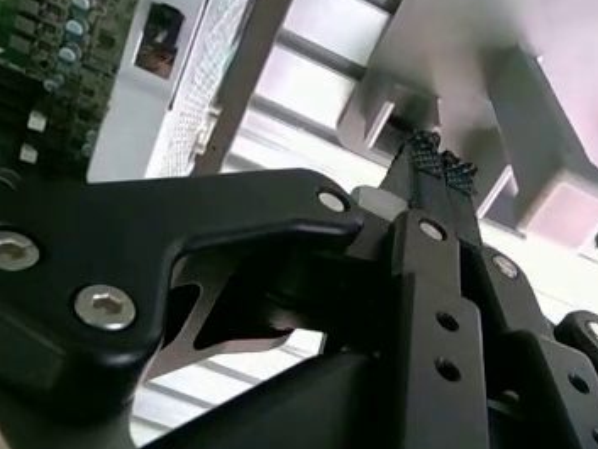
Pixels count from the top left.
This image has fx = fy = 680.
Compute the depth of the spot at x=322, y=65 in camera coordinates. Use m. Format: JSON
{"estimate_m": 0.358}

what is distance between the spot at x=322, y=65 and the spot at x=402, y=222
Use m. Format: JSON
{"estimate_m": 0.255}

Need to know the nearer one: the spot at x=226, y=53 or the spot at x=82, y=238. Format: JSON
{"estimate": "spot at x=82, y=238"}

What depth would a depth sensor at the camera report for the spot at x=405, y=385? Use m. Format: JSON
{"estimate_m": 0.076}

Can you tell me whether the spot at x=0, y=309 or the spot at x=402, y=222 is closer to the camera? Format: JSON
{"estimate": "spot at x=0, y=309"}

Is the separation between the spot at x=468, y=134 and the camera under 0.16 m? Format: JSON
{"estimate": false}

